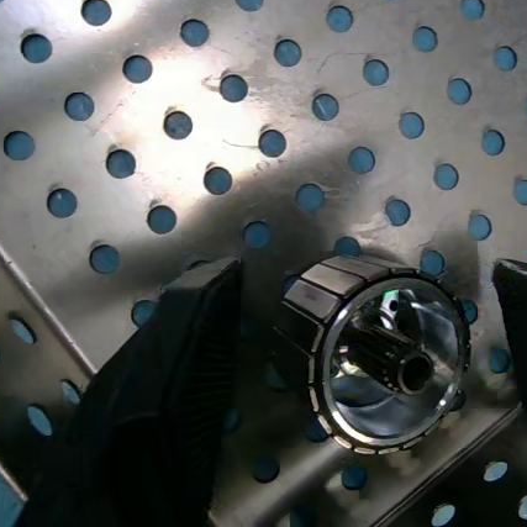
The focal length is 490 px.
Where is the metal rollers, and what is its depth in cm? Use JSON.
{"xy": [380, 354], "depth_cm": 9.1}
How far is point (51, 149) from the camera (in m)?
0.098
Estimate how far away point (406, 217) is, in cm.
11.6
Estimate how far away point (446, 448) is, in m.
0.116
